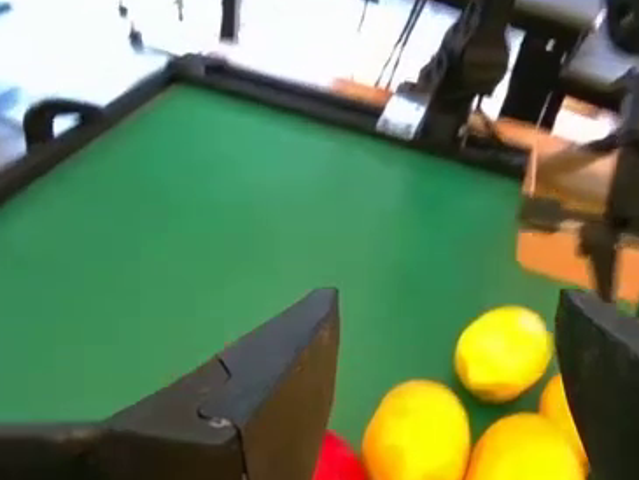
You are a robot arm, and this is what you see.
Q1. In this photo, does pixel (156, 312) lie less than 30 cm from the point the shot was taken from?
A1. Nope.

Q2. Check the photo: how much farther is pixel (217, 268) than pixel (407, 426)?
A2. 17 cm.

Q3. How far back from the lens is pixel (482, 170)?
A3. 70 cm.

